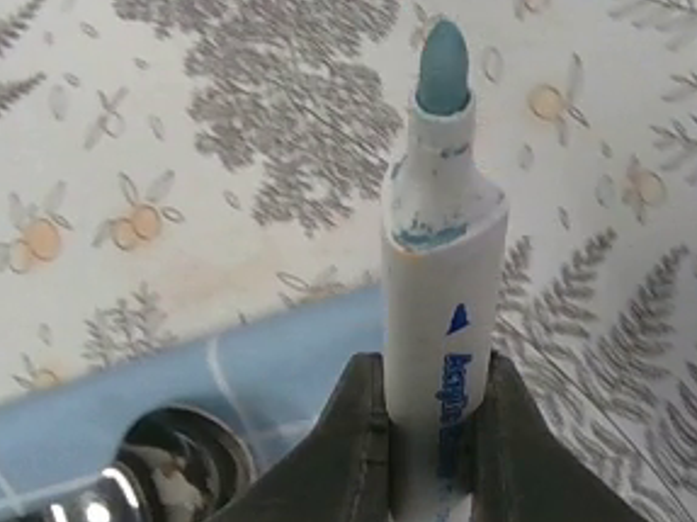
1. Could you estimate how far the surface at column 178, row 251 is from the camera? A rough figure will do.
Close to 28 cm.
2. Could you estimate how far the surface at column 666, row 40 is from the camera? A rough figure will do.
Close to 22 cm.
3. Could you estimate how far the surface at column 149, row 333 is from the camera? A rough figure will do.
Close to 28 cm.
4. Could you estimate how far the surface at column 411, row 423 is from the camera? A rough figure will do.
Close to 12 cm.
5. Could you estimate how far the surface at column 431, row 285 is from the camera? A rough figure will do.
Close to 10 cm.
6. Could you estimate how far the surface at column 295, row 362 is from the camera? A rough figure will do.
Close to 25 cm.
